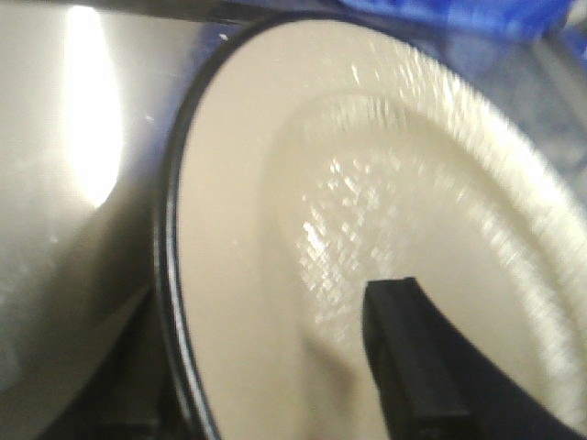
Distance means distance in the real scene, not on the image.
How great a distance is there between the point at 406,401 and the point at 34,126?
141mm

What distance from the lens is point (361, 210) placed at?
181 mm

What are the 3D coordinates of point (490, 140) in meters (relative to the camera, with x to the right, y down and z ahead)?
(0.100, -0.028, 0.220)

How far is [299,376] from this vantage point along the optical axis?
12.8 centimetres

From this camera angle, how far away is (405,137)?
20.2 cm

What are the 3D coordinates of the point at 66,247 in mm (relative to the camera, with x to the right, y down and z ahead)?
(-66, 15, 139)

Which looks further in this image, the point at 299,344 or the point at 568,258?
the point at 568,258

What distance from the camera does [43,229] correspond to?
13.8 centimetres

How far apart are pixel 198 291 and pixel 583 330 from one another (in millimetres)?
182

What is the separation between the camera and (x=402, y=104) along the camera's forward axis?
0.20 metres

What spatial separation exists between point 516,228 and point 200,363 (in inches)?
7.08

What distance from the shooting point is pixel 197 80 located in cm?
12.6

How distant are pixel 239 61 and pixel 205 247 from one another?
63 mm

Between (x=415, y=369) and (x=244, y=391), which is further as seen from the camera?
(x=244, y=391)

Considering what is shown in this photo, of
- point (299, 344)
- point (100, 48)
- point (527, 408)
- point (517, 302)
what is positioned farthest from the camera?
point (517, 302)

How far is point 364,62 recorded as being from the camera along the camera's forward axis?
18.9 centimetres

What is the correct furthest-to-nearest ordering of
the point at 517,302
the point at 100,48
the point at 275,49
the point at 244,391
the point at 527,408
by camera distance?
the point at 517,302, the point at 100,48, the point at 275,49, the point at 244,391, the point at 527,408

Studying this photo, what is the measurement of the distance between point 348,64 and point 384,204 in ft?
0.20

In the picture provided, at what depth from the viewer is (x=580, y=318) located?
0.657 feet

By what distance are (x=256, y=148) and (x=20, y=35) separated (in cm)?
9.5

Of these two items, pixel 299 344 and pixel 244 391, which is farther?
pixel 299 344

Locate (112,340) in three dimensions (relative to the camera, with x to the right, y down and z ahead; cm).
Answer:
(-3.1, 2.6, 8.3)

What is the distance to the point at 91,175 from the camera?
6.06 inches
